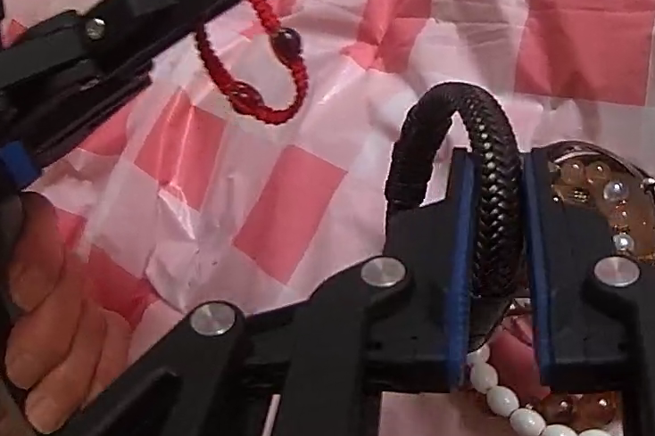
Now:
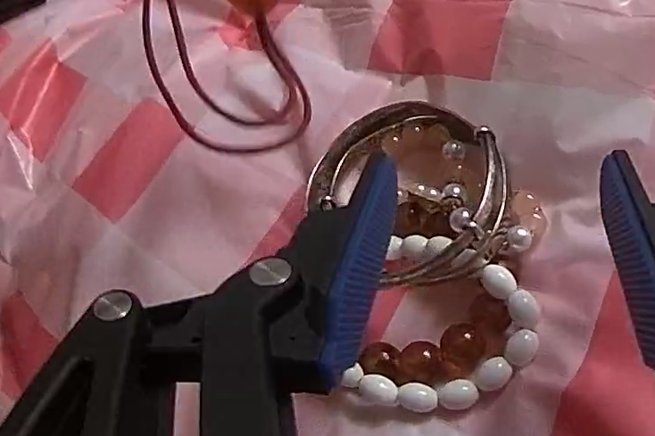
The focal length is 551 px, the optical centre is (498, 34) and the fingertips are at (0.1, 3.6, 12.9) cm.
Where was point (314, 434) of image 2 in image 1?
out of view
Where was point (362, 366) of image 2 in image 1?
[542, 415]
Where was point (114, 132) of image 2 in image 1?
[265, 185]
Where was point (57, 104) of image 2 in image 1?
[201, 153]
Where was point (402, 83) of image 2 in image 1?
[552, 107]
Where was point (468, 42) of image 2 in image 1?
[616, 63]
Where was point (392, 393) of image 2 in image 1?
out of view
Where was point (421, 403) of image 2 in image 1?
out of view
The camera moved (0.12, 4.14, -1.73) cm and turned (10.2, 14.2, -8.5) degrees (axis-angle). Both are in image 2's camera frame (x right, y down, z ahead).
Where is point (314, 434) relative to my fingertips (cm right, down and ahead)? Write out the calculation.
Match in image 1: out of view, so can't triangulate
Estimated depth ≈ 11.0 cm
Right of the camera ≈ -4.8 cm
Down from the camera ≈ 10.5 cm
Offset = (right, down, depth) − fingertips = (-4.8, 10.5, 11.0) − (0.1, 3.6, 12.9) = (-4.9, 6.9, -1.9) cm
Would the fingertips close on that exact spot? no
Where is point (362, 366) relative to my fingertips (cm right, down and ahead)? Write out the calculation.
Match in image 1: (542, 415)
Lens distortion: too large to triangulate
Estimated depth ≈ 12.1 cm
Right of the camera ≈ -3.5 cm
Down from the camera ≈ 8.6 cm
Offset = (right, down, depth) − fingertips = (-3.5, 8.6, 12.1) − (0.1, 3.6, 12.9) = (-3.6, 5.0, -0.8) cm
Would the fingertips close on that exact spot? no
